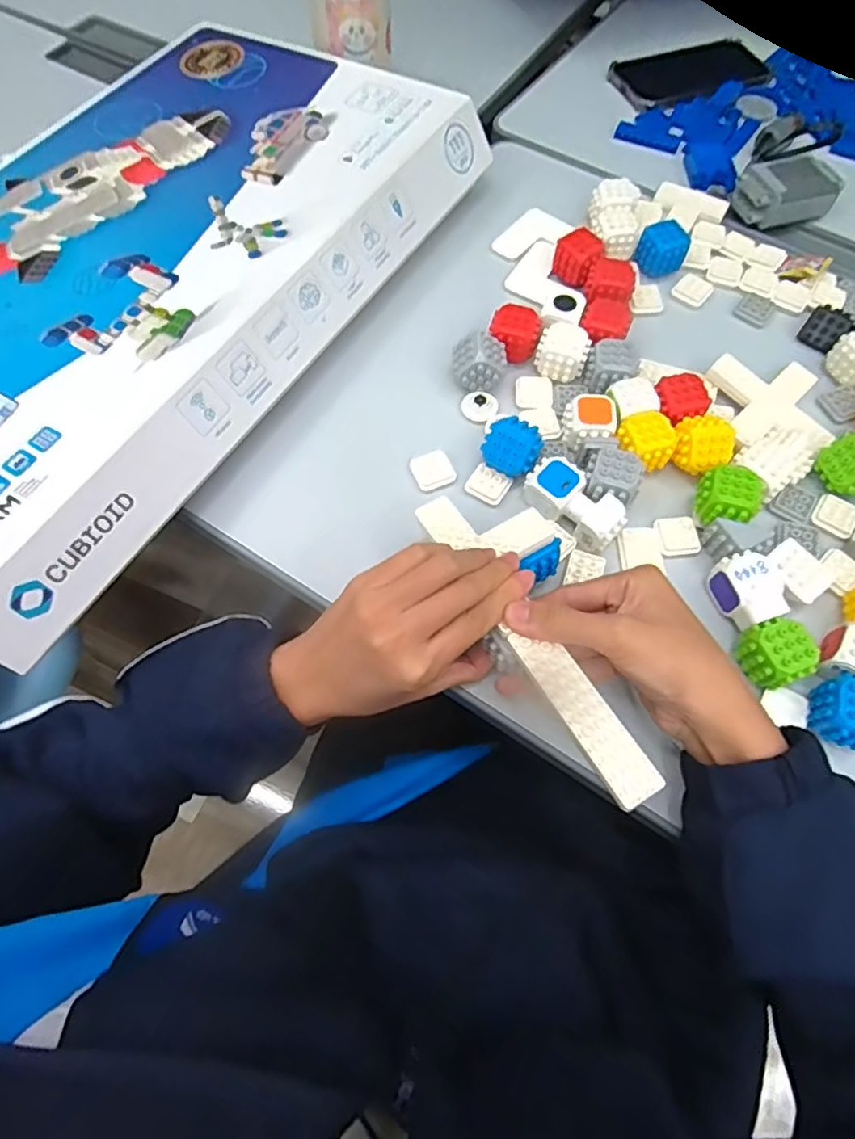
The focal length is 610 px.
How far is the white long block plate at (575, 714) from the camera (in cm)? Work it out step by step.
Edges: (502, 624), (636, 807)
Physical span across the view ≈ 11.6 cm
Apparent span = √((636 − 502)² + (807 − 624)²) = 227 px
Distance = focal length × physical span ÷ apparent span = 610 × 11.6 ÷ 227 = 31.2 cm
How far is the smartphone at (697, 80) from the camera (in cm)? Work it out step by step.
Edges: (615, 88), (759, 59)
Physical span across the view ≈ 15.7 cm
Apparent span = √((759 − 615)² + (88 − 59)²) = 147 px
Distance = focal length × physical span ÷ apparent span = 610 × 15.7 ÷ 147 = 65.1 cm
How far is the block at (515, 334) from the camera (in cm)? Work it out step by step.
Edges: (515, 303), (515, 365)
Physical span across the view ≈ 4.8 cm
Apparent span = 365 − 303 = 62 px
Distance = focal length × physical span ÷ apparent span = 610 × 4.8 ÷ 62 = 47.2 cm
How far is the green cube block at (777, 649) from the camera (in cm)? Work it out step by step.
Edges: (741, 671), (811, 635)
Physical span across the view ≈ 4.8 cm
Apparent span = √((811 − 741)² + (671 − 635)²) = 79 px
Distance = focal length × physical span ÷ apparent span = 610 × 4.8 ÷ 79 = 37.1 cm
